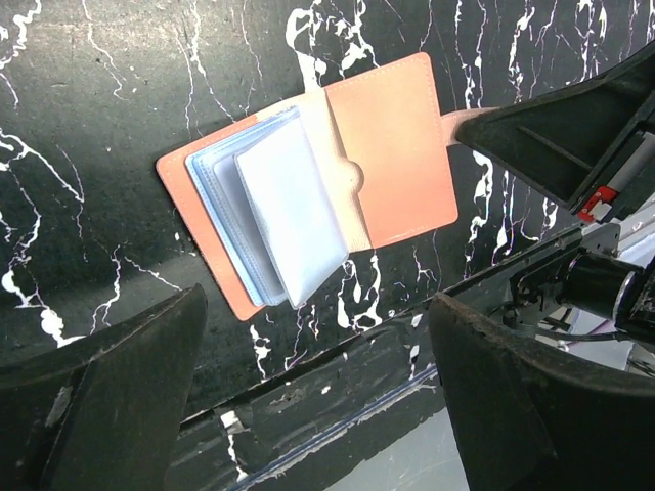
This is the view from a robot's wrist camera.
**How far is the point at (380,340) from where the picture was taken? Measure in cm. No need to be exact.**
32 centimetres

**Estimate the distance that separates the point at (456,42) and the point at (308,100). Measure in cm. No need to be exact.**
13 centimetres

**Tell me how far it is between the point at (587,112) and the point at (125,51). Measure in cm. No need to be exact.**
22 centimetres

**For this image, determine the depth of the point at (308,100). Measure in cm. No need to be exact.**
22 centimetres

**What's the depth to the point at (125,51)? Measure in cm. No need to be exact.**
18 centimetres

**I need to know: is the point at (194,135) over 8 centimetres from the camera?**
Yes

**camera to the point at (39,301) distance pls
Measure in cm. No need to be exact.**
18 centimetres

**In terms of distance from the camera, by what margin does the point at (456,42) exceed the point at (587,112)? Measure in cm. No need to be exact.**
7 centimetres

